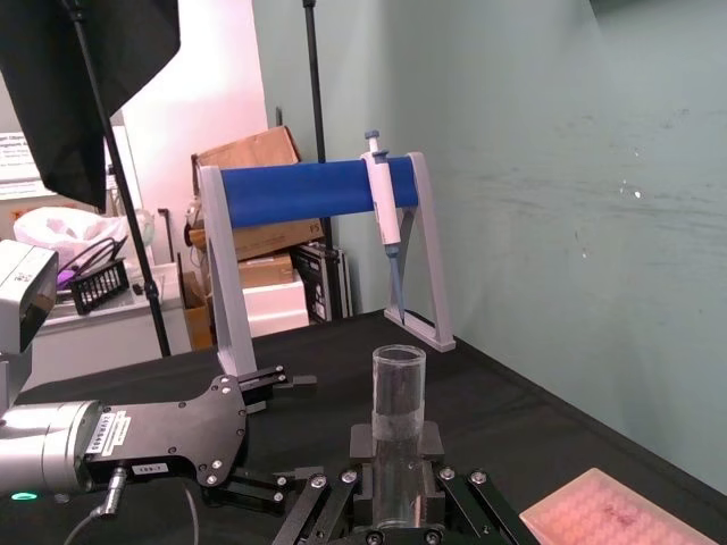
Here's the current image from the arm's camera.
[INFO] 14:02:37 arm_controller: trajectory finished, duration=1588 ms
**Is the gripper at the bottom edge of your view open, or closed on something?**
Closed on a clear cylinder

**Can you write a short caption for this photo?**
Robot grippers work at a black-covered lab table beside a blue and grey pipette stand.

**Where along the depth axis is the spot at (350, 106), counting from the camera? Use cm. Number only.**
150.8

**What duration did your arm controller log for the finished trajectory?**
The logged trajectory duration was 1588 ms.

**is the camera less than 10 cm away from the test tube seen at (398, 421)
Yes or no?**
No.

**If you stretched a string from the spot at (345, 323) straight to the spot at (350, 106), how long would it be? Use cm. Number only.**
99.6

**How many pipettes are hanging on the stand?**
One

